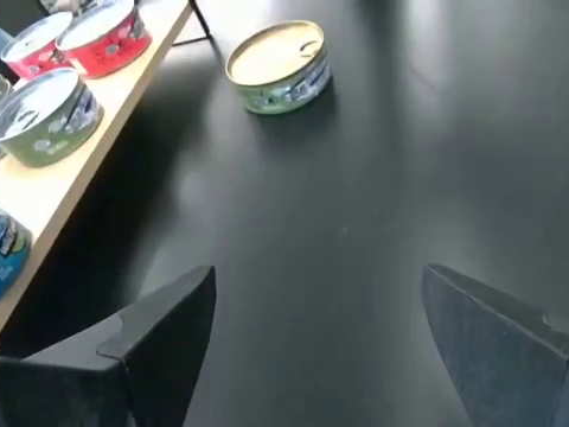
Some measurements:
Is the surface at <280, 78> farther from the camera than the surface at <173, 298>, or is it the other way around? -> surface at <280, 78>
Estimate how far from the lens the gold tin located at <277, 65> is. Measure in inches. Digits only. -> 12.1
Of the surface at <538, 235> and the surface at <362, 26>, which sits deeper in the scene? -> surface at <362, 26>
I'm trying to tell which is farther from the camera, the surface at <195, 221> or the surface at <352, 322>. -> surface at <195, 221>
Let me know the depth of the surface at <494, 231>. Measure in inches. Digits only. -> 7.9
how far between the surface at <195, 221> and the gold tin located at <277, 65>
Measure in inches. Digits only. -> 5.5
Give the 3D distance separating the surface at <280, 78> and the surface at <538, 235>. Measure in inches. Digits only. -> 7.8
